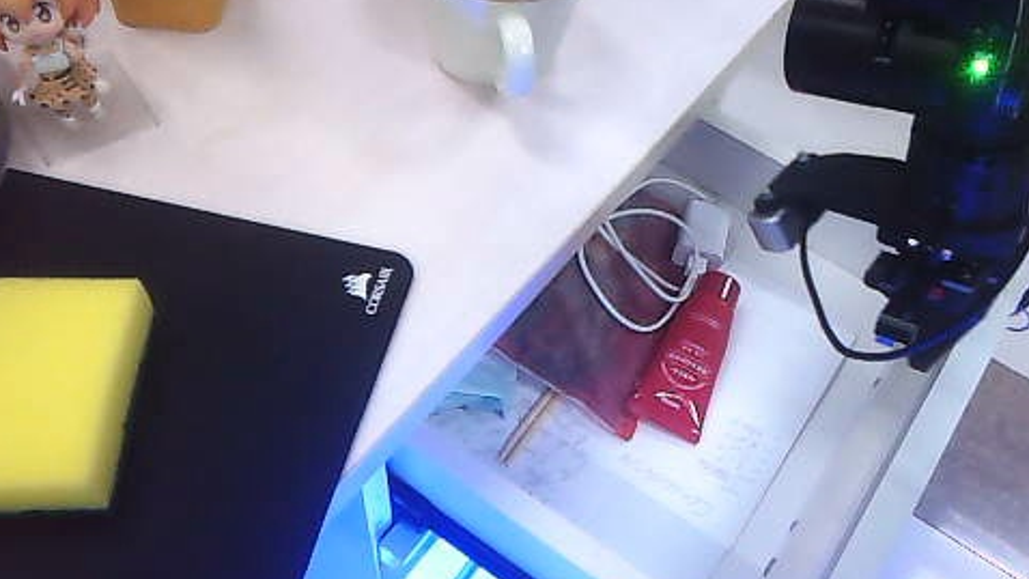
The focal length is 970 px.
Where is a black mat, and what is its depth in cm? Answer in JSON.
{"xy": [203, 489], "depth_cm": 41.5}
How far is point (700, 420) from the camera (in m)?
0.646
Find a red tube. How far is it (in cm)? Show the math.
Location: (685, 360)
Opposite edges: (659, 341), (724, 362)
Size in pixels = √((724 - 659)² + (362 - 341)²) = 68 px
Actual size ≈ 4.7 cm
Depth = focal length · actual size / size in pixels = 970 · 4.7 / 68 = 67.0 cm
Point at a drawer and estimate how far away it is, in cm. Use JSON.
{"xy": [739, 489], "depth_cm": 63.1}
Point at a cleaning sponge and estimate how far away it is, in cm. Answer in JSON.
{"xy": [29, 392], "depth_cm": 39.6}
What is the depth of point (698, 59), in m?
0.617
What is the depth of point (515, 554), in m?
0.556
